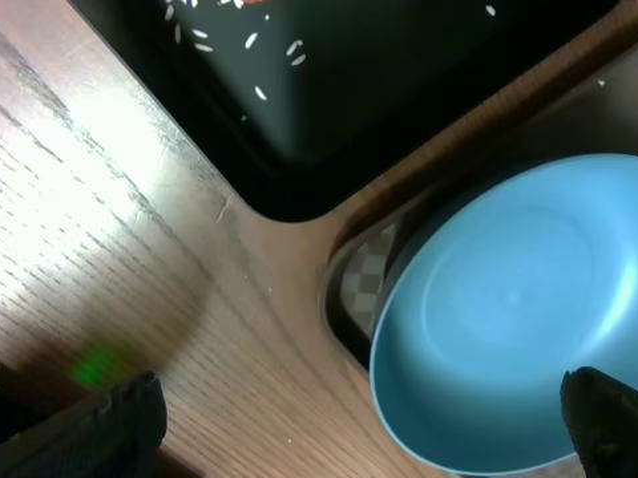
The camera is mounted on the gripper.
Question: lateral/vertical alignment correction for the brown tray seen at <604, 118>
1. 13.4 centimetres to the right, then 2.8 centimetres up 2. 13.4 centimetres to the right, then 2.8 centimetres down 3. 13.4 centimetres to the left, then 2.8 centimetres down 4. 13.4 centimetres to the left, then 2.8 centimetres up
Answer: 1

Question: To grab the black tray seen at <432, 53>, do I steer left or right?
1. left 2. right
Answer: 2

Question: How far is it, along the gripper's heading, from the fingertips to the brown tray seen at <604, 118>?
1. 36.7 centimetres 2. 17.0 centimetres
Answer: 2

Question: How far does the arm still need to advance before the fingertips are even with the black tray seen at <432, 53>?
1. 7.0 centimetres 2. 14.9 centimetres
Answer: 2

